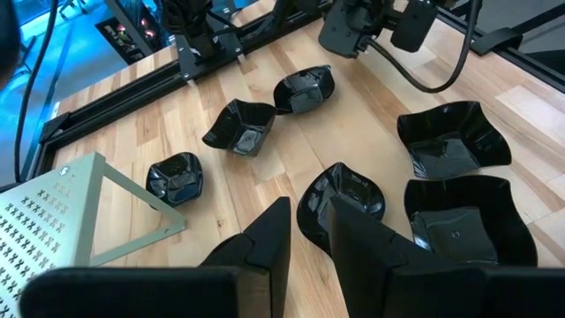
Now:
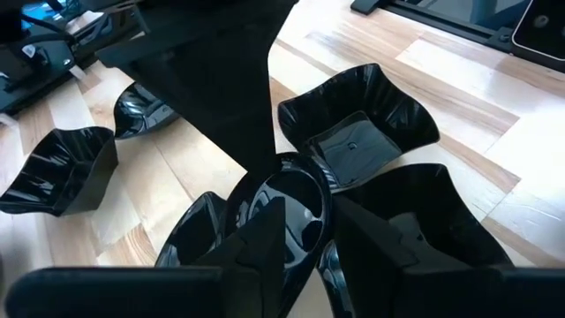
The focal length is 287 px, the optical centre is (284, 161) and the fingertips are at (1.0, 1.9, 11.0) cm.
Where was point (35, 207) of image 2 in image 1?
[222, 146]
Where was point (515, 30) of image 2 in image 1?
out of view
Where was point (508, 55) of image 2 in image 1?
out of view
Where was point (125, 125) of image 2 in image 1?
[278, 105]
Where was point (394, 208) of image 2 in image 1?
[463, 201]
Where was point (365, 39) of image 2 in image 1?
[474, 77]
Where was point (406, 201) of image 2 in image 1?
[474, 198]
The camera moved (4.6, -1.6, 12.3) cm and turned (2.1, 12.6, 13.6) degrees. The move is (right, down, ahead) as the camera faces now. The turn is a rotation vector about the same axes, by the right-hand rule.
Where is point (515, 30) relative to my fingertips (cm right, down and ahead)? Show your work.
Match in image 1: out of view, so can't triangulate
Depth ≈ 21.9 cm
Right of the camera ≈ 17.9 cm
Down from the camera ≈ -10.2 cm
Offset = (right, down, depth) - fingertips = (17.9, -10.2, 21.9) - (1.0, 1.9, 11.0) = (16.9, -12.1, 10.9) cm
Between the fingers? no
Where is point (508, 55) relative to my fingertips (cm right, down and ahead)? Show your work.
Match in image 1: out of view, so can't triangulate
Depth ≈ 23.4 cm
Right of the camera ≈ 18.5 cm
Down from the camera ≈ -8.8 cm
Offset = (right, down, depth) - fingertips = (18.5, -8.8, 23.4) - (1.0, 1.9, 11.0) = (17.5, -10.7, 12.4) cm
Between the fingers? no
